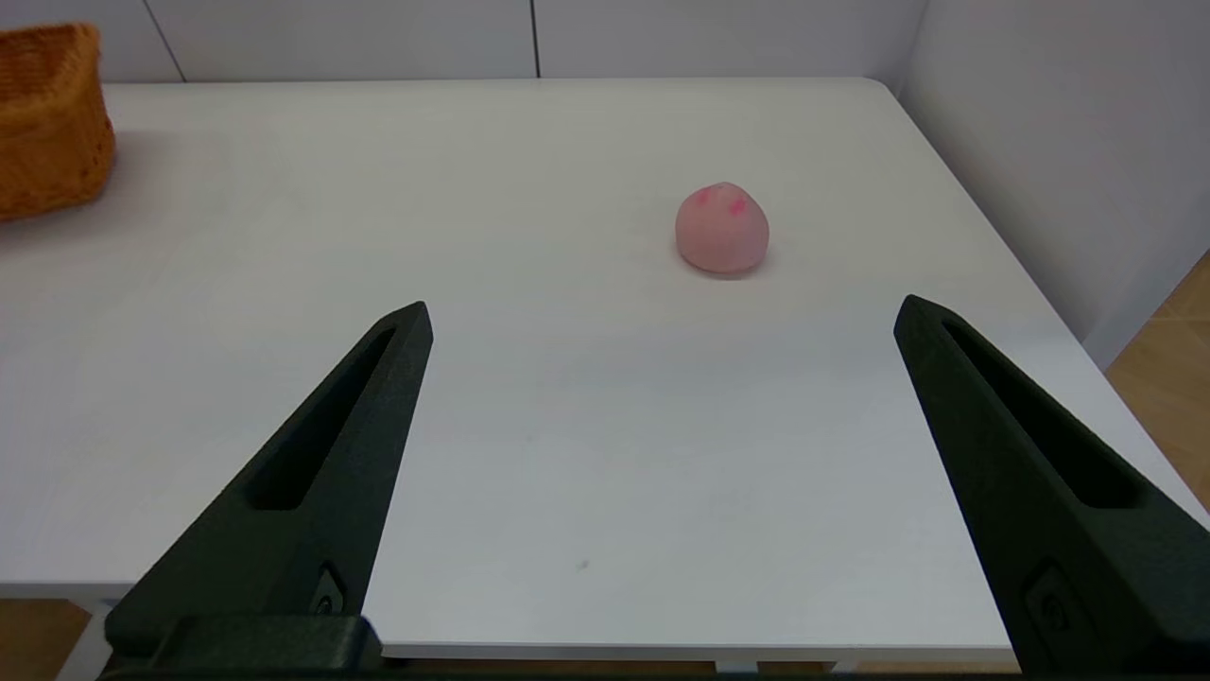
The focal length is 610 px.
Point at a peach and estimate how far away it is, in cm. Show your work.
Location: (720, 228)
Edges: (675, 229), (769, 229)
Size in pixels = 769 - 675 = 94 px
Real size ~ 6.0 cm
Depth = focal length * real size / size in pixels = 610 * 6.0 / 94 = 38.9 cm
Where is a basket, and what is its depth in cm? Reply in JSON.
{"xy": [47, 114], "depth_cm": 41.6}
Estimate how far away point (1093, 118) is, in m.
0.373
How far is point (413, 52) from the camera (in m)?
0.617
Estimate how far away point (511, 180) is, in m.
0.491
